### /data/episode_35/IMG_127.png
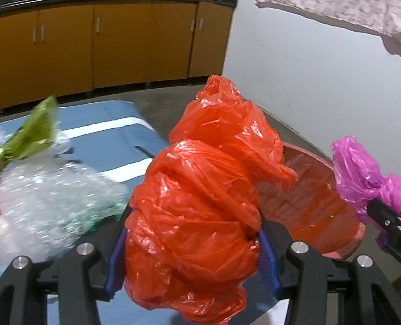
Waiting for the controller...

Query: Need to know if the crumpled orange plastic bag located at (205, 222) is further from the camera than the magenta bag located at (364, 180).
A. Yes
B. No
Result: B
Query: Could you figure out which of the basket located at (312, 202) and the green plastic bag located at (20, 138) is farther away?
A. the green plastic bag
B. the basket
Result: B
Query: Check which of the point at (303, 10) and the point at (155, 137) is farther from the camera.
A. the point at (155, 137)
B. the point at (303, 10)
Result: B
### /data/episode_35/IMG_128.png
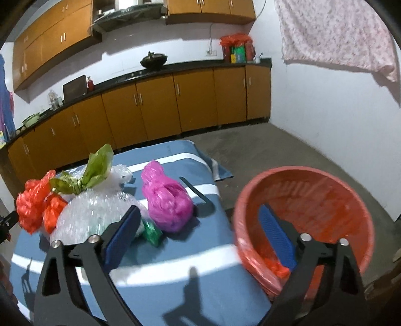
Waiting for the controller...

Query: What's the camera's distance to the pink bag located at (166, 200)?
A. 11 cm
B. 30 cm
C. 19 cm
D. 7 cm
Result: C
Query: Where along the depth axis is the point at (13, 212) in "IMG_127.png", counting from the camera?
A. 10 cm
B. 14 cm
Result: B
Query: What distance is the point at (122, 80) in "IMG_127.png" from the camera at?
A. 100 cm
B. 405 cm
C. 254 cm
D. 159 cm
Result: D
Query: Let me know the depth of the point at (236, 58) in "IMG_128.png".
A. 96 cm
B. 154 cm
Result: B
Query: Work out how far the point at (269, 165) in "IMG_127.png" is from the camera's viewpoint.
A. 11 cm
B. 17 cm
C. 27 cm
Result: A
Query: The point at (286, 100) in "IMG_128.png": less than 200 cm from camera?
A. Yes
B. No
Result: A
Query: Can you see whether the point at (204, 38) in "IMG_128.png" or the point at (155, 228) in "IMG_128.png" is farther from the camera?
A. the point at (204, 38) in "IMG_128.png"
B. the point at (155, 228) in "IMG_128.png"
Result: A
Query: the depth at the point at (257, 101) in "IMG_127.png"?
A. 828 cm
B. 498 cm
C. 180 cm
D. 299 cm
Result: C
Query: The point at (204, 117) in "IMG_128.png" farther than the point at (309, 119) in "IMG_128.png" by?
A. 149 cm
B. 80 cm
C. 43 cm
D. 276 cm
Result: C
